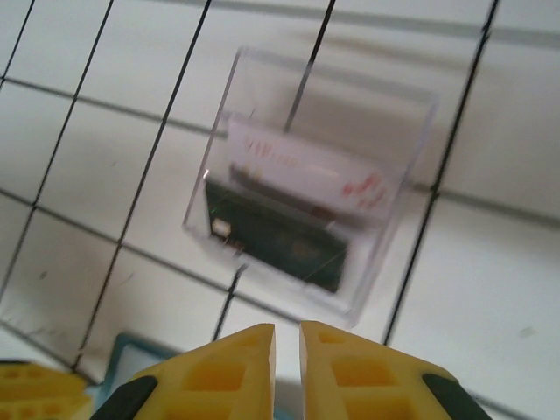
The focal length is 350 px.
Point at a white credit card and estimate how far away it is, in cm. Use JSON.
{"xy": [337, 179], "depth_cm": 16.9}
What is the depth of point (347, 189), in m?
0.17
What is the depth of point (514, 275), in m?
0.18
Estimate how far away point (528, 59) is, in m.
0.19
